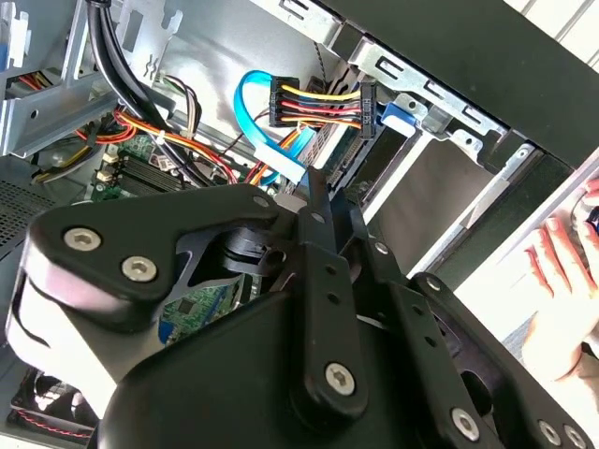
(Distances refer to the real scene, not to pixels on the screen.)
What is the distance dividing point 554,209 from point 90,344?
44.5cm

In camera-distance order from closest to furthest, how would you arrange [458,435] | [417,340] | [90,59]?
[458,435] → [417,340] → [90,59]

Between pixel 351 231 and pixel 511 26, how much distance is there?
105 mm

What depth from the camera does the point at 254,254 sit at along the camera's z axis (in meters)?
0.111

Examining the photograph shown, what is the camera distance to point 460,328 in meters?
0.104

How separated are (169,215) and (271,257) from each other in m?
0.036

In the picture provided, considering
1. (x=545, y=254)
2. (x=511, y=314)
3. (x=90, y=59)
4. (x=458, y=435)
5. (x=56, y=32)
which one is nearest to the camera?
(x=458, y=435)

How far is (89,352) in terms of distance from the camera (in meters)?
0.064

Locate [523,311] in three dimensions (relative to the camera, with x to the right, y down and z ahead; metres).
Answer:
(0.281, 0.111, 0.457)

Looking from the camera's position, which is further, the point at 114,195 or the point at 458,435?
the point at 114,195

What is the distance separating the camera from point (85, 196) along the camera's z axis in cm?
37.0

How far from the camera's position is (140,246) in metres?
0.076

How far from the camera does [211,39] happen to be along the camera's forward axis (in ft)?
1.010

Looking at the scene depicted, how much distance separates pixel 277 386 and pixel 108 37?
0.200m

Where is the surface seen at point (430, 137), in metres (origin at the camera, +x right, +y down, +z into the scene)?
(0.068, -0.044, 0.189)

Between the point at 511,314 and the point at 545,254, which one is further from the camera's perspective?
the point at 511,314

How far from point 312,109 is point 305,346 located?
0.419 feet

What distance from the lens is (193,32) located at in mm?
305

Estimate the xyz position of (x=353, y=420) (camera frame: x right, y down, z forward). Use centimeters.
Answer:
(0.9, 3.3, 6.1)

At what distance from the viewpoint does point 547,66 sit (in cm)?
15.4

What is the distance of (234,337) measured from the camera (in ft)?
0.235

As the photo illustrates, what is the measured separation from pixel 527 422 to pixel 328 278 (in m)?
0.052

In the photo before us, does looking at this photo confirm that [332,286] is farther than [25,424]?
No
